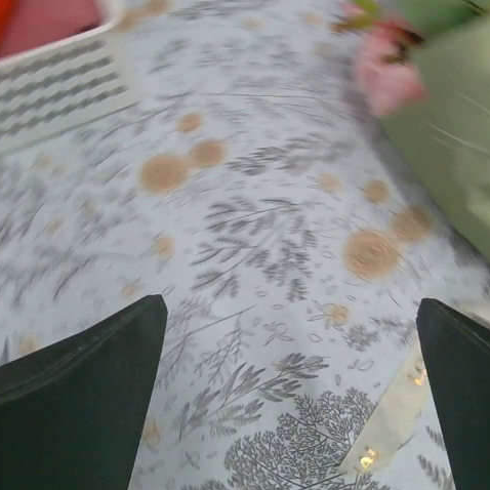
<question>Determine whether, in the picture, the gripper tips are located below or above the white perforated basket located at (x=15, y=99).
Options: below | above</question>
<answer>below</answer>
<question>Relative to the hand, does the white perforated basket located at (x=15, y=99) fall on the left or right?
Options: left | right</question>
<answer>left</answer>
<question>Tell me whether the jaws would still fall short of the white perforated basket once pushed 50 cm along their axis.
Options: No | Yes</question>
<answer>No</answer>
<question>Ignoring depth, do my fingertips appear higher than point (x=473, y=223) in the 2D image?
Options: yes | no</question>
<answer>no</answer>
